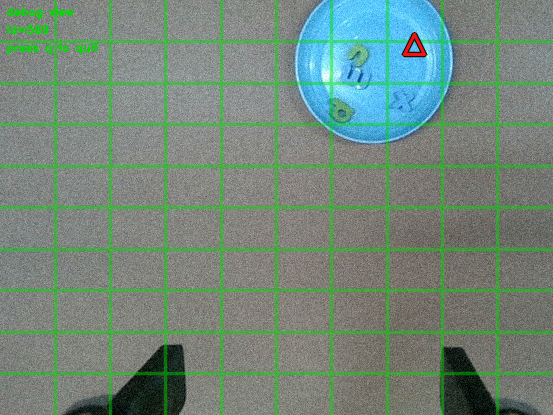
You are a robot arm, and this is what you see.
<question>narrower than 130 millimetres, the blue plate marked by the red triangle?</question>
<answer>no</answer>
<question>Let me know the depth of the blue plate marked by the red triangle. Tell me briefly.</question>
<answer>About 563 millimetres.</answer>
